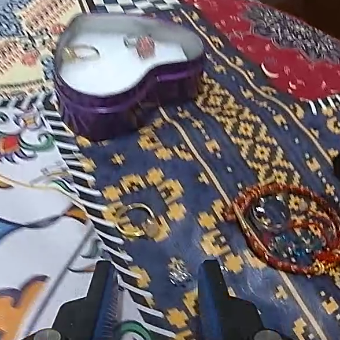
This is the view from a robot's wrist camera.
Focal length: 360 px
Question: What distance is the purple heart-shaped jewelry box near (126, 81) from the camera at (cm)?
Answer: 20.8

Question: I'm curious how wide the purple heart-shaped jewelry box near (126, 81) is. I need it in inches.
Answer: 3.5

